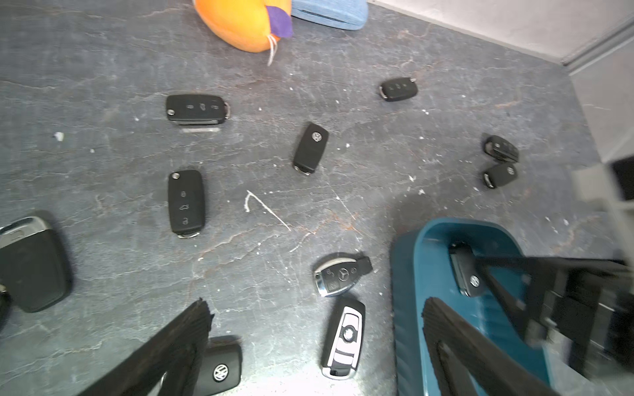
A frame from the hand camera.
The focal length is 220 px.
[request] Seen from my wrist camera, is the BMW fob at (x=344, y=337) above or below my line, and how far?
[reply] Down by 156 millimetres.
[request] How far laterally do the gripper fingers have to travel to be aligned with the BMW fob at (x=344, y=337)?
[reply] Right by 31 millimetres.
